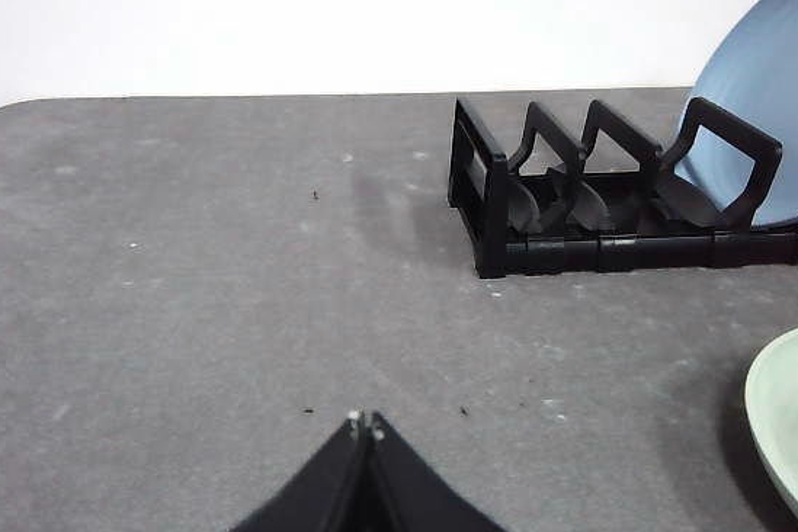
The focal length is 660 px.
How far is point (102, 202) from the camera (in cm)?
49.9
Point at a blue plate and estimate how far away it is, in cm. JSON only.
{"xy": [763, 71], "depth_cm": 46.9}
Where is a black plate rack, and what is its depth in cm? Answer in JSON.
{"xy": [563, 220], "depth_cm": 41.5}
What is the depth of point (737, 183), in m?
0.465
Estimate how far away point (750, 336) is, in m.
0.356
